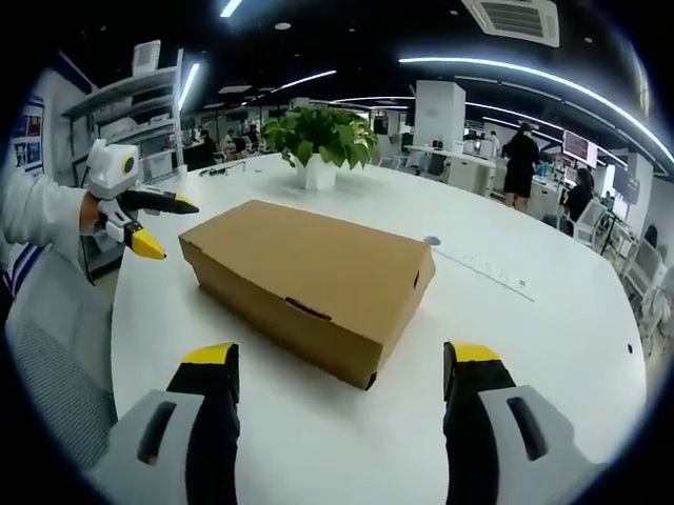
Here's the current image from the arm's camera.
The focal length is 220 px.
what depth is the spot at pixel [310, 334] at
About 16.9 centimeters from the camera.
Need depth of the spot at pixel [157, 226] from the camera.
About 49.7 centimeters from the camera.
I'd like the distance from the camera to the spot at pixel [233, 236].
Roughly 25.1 centimeters.
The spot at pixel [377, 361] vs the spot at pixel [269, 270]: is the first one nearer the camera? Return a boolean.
true
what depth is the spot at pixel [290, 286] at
17.6 centimeters or so.
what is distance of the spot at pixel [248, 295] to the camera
Depth: 19.9 centimeters.
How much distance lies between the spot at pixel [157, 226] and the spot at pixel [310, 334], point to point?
I'd say 62.5 centimeters.
